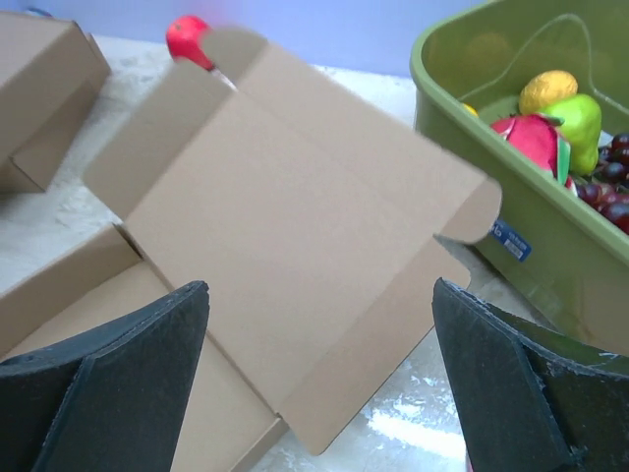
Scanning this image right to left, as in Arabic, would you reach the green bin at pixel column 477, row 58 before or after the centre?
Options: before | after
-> before
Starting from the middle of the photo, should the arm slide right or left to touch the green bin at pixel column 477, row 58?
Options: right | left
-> right
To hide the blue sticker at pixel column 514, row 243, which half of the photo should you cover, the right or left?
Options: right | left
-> right
